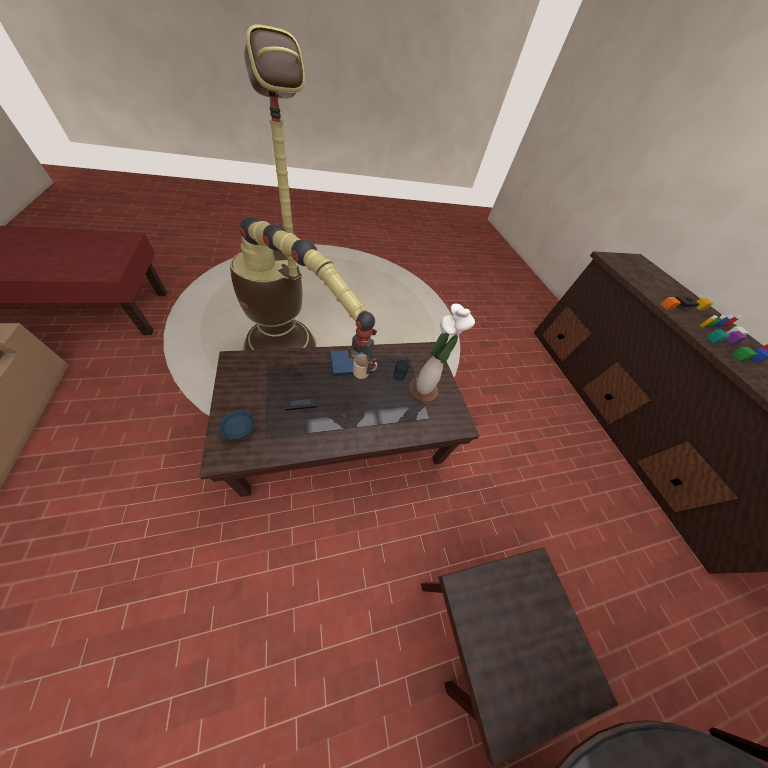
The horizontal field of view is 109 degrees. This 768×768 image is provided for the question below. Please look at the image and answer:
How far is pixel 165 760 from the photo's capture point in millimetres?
1023

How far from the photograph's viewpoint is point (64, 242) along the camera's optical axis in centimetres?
186.7

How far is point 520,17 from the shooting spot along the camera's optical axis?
3783 millimetres

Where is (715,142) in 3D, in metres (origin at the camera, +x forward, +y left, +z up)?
(2.064, -2.508, 1.827)

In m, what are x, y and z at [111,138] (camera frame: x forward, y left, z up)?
(3.893, 3.889, 3.503)

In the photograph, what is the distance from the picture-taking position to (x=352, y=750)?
1.107 m

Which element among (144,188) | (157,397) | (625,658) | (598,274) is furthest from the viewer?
(144,188)

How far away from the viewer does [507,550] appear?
1.639 meters

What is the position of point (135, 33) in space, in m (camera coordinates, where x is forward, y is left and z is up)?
(3.253, 2.963, 4.180)

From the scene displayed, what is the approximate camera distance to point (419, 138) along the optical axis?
15.197ft

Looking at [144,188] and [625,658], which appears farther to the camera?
[144,188]

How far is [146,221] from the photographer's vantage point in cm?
301.4

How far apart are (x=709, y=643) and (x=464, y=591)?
1.700 meters

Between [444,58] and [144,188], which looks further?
[444,58]

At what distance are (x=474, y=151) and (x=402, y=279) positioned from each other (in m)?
3.796

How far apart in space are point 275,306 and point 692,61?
374.6cm

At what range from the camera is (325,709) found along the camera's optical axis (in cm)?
115.9

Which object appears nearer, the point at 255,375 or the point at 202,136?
the point at 255,375

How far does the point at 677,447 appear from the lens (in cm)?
183.6

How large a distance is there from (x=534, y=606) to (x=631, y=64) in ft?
14.571

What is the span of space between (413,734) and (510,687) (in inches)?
23.47

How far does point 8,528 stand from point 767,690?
397.5 centimetres

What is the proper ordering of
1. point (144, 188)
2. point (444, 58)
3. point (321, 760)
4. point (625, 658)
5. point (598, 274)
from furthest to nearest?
point (444, 58) > point (144, 188) > point (598, 274) > point (625, 658) > point (321, 760)
